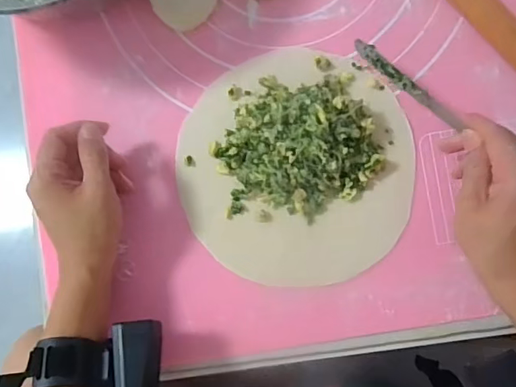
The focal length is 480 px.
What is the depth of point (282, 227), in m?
0.38
